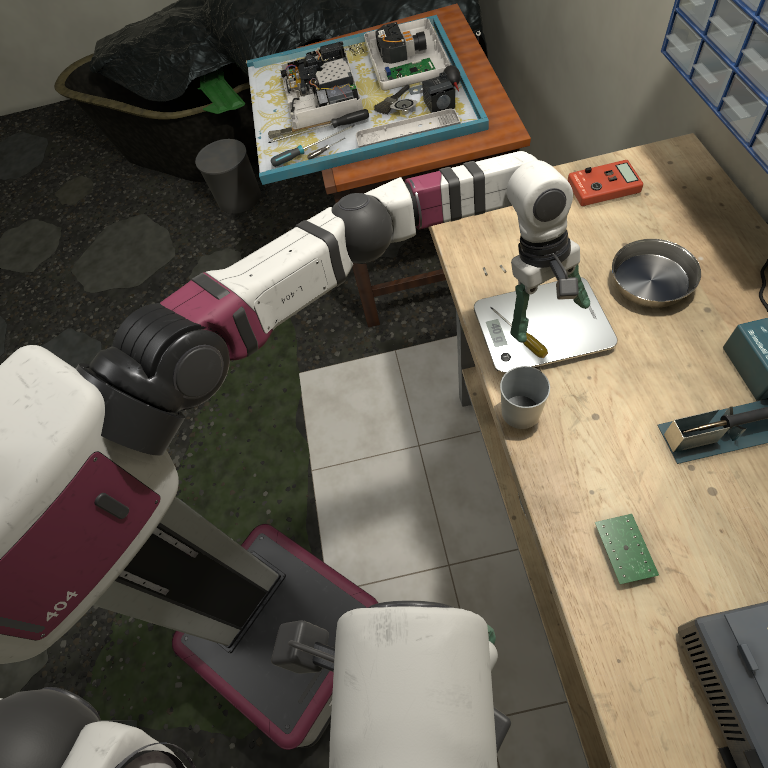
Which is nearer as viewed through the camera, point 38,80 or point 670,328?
point 670,328

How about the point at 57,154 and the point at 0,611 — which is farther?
the point at 57,154

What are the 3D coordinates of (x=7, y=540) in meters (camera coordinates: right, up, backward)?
(-0.322, -0.134, -0.479)

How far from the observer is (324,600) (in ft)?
4.66

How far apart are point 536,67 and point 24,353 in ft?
6.83

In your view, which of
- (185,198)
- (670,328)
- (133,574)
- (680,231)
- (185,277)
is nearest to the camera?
(133,574)

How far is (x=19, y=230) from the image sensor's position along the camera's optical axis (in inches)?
107.64

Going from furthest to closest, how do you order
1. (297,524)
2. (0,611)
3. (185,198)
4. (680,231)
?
(185,198) → (297,524) → (680,231) → (0,611)

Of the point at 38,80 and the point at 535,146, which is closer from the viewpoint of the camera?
the point at 535,146

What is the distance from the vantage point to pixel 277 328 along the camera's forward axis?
220.6 centimetres

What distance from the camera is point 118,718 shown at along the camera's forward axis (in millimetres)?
1563

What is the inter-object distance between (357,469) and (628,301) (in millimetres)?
1074

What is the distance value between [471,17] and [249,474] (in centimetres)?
189.8

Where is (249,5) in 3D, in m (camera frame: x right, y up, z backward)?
(-0.515, 1.449, -2.140)

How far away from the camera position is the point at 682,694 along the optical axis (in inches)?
28.09

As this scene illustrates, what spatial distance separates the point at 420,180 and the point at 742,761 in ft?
2.61

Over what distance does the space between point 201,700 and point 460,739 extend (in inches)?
64.72

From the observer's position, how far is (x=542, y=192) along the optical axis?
27.04 inches

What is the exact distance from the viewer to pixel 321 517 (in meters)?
1.78

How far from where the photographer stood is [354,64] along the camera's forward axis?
1829 mm

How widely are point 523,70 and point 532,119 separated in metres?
0.18

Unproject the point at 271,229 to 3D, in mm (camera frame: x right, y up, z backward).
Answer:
(-504, 692, -2504)

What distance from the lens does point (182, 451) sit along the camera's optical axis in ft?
6.48
